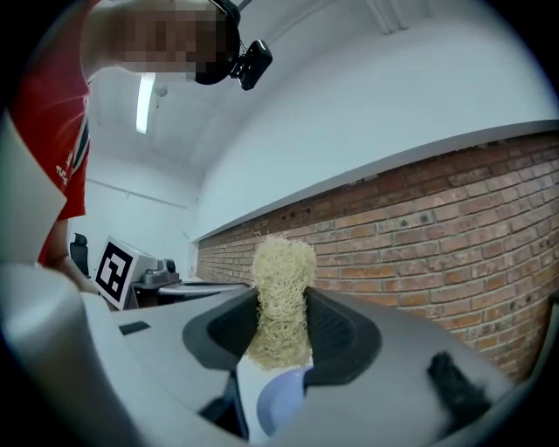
- Am I right that point (272, 178) is closer to the camera than the sponge located at (281, 301), or not? Answer yes or no.
- no
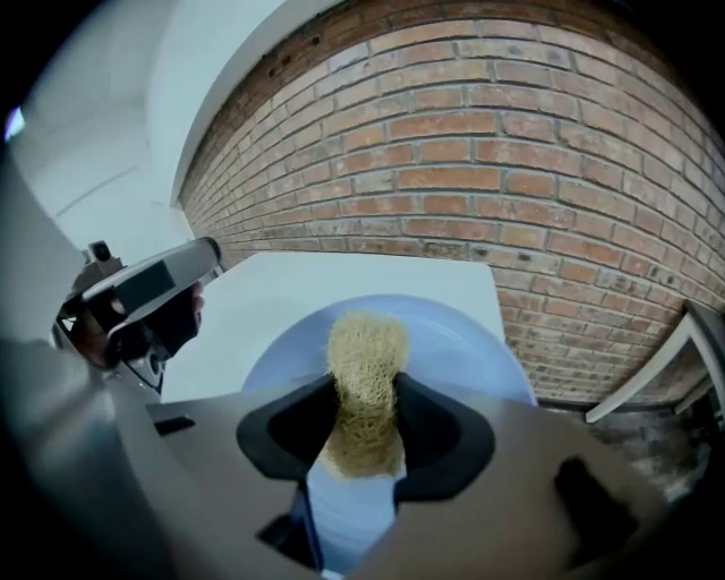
- Am I right that point (470, 306) is closer to the camera than the pale blue plate located at (465, 340), or not? Answer yes or no.
- no
